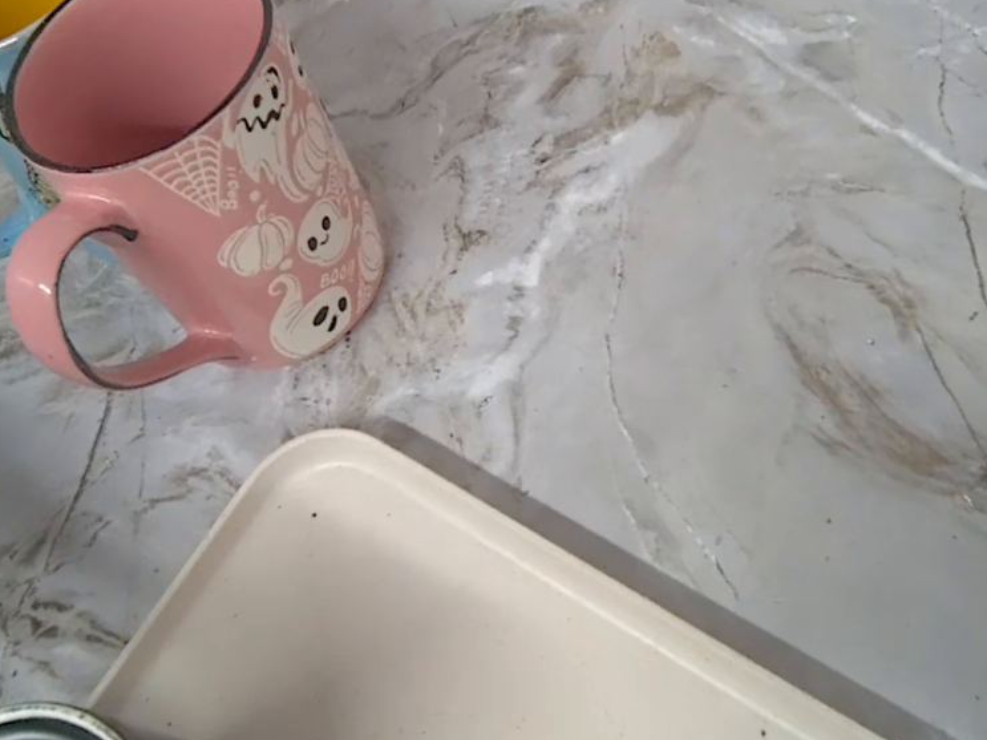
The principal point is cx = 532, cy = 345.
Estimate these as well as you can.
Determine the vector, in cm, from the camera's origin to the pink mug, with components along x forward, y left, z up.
(25.6, 10.7, 4.6)
